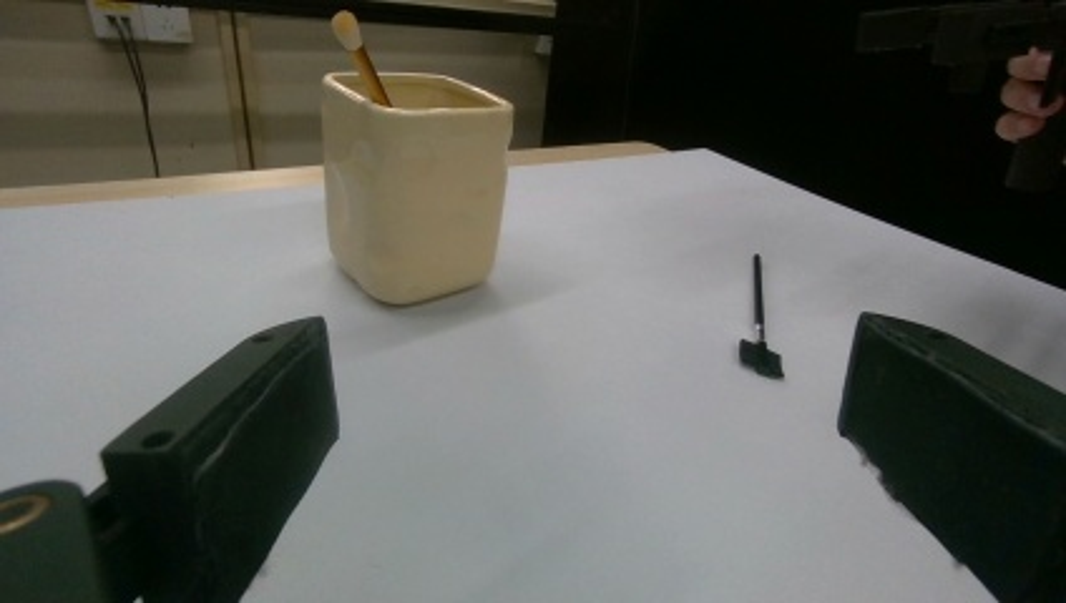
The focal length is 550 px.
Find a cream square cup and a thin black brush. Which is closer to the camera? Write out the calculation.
Cream square cup: at (416, 182), depth ≈ 26.4 cm
Thin black brush: at (758, 317), depth ≈ 35.1 cm
Depths: 26.4 < 35.1
Closer: cream square cup
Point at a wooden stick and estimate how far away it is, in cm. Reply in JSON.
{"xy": [358, 51], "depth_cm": 23.7}
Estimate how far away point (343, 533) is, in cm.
18.7
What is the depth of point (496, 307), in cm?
32.3
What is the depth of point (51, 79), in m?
1.073
